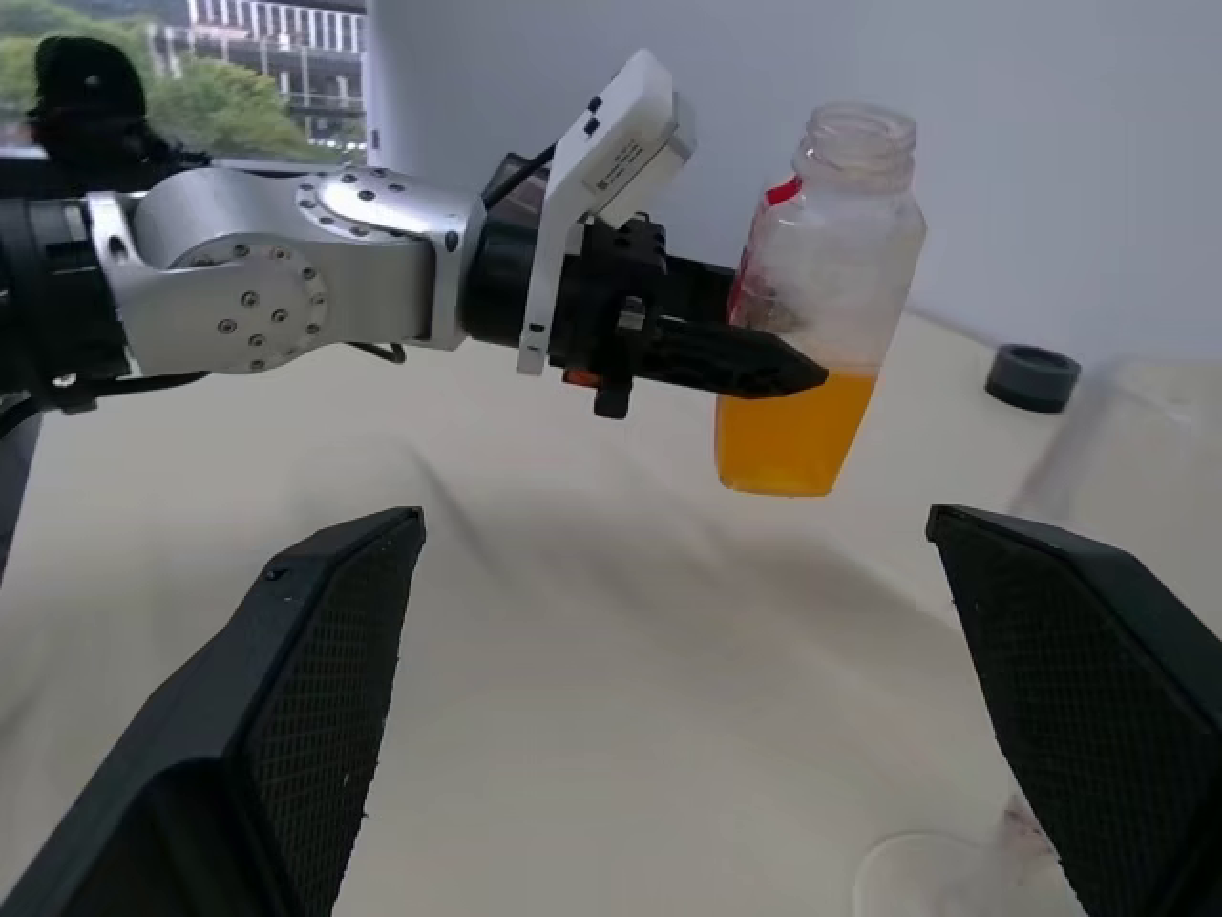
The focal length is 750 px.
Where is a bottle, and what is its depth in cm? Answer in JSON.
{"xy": [837, 234], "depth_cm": 26.8}
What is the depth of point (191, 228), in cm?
23.5
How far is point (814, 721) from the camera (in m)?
0.287
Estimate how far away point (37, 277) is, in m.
0.228
